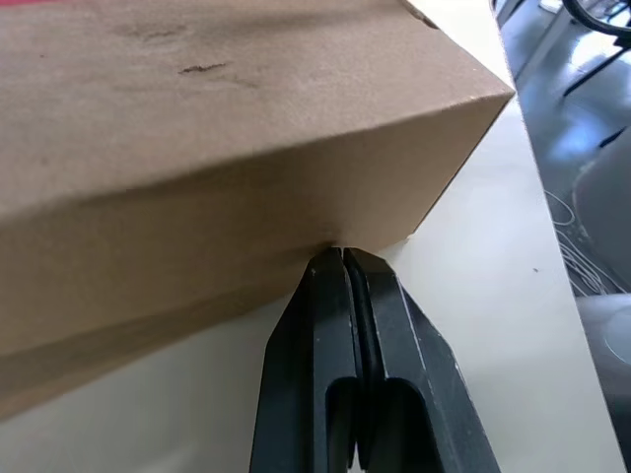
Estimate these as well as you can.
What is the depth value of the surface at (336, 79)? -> Approximately 7.2 centimetres.
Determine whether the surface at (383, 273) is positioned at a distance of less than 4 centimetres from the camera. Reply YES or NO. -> NO.
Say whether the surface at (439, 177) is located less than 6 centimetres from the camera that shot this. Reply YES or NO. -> NO.
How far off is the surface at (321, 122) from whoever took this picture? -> It's about 6.2 centimetres away.
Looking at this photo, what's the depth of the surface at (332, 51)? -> Around 7.8 centimetres.
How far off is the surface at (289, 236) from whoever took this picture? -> Approximately 7.7 centimetres.
